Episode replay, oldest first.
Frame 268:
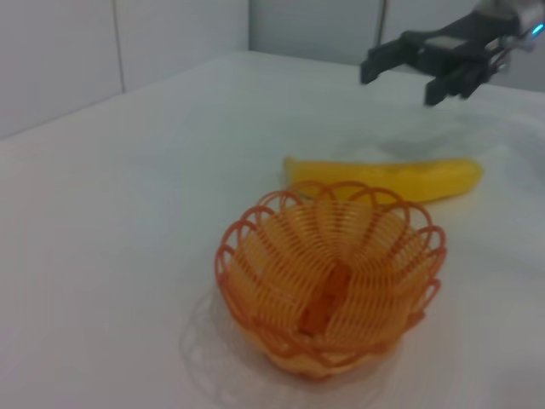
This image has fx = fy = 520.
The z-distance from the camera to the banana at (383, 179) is 44.2 cm.
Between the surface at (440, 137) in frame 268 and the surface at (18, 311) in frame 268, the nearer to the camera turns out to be the surface at (18, 311) in frame 268.
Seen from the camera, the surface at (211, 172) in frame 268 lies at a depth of 50.9 cm.
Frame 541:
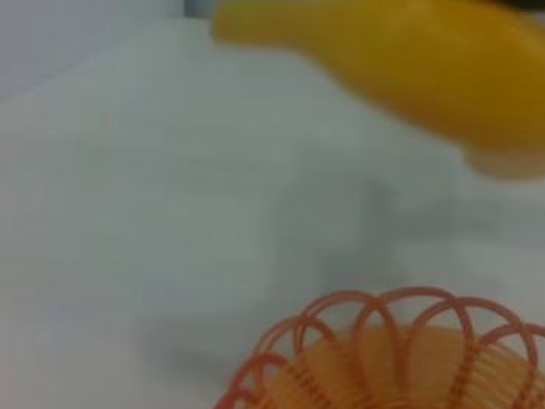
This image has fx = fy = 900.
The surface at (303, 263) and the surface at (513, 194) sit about 16.2 cm from each other.
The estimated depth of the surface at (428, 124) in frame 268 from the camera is 65.6 cm.
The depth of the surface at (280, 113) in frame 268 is 67.4 cm.
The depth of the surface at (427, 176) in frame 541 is 59.5 cm.
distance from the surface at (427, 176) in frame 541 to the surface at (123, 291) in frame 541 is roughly 23.2 cm
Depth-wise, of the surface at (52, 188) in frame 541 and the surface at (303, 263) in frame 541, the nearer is the surface at (303, 263) in frame 541.
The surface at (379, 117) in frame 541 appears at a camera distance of 69.7 cm.
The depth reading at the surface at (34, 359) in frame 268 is 28.8 cm.
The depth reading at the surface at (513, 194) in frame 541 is 57.2 cm.
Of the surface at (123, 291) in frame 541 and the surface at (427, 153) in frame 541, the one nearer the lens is the surface at (123, 291) in frame 541.
